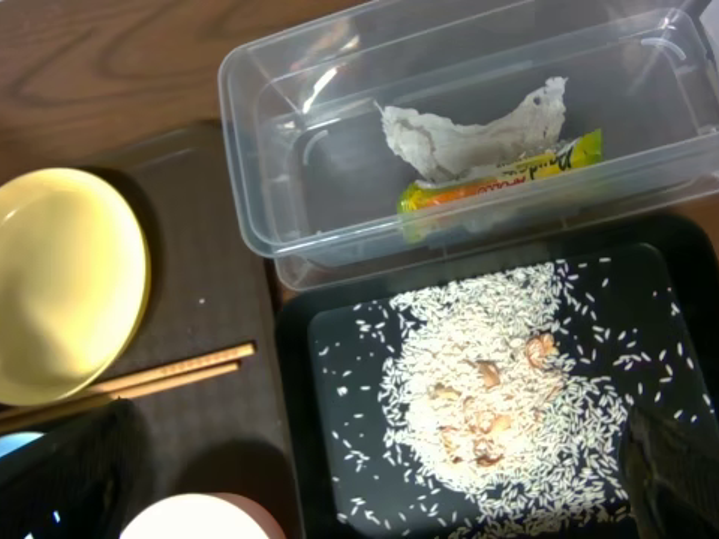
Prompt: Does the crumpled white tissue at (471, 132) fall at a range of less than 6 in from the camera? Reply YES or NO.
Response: NO

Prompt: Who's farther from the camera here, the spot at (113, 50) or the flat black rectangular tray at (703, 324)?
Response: spot at (113, 50)

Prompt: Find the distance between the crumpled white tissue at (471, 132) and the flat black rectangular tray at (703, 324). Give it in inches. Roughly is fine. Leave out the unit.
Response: 7

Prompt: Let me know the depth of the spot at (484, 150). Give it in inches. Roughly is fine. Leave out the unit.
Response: 13

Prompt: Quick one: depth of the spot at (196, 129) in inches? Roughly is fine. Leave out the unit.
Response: 16

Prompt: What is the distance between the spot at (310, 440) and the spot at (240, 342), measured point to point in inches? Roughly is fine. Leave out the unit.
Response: 3

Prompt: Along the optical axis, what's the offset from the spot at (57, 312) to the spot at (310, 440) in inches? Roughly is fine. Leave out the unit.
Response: -3

